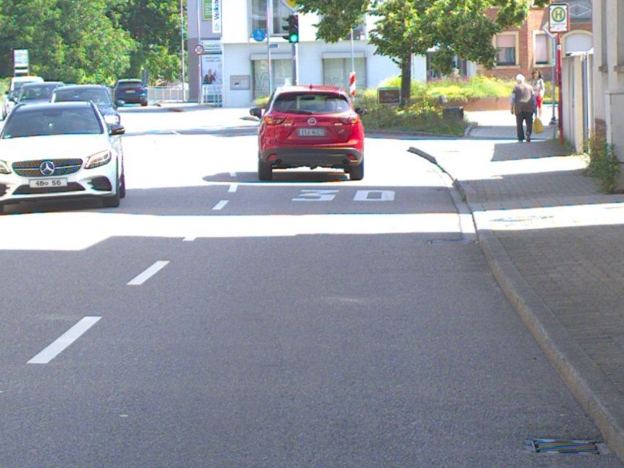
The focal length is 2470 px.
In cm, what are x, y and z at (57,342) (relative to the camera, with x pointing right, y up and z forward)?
(-160, -67, 1556)

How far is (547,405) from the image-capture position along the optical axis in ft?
40.5

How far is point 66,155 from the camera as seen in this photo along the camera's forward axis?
109 feet

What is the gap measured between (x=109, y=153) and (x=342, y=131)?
7952mm

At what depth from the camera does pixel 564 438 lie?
11.1 meters

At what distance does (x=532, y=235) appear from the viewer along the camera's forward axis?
83.3ft

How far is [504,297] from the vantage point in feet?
63.0

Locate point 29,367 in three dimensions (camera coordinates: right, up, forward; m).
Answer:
(-1.62, -0.75, 14.14)

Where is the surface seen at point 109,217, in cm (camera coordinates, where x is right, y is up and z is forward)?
(-247, 20, 3012)

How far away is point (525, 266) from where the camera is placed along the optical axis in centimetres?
2118

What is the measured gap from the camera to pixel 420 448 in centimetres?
1076

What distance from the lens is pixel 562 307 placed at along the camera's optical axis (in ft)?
55.9

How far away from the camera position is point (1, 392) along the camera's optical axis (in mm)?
12828
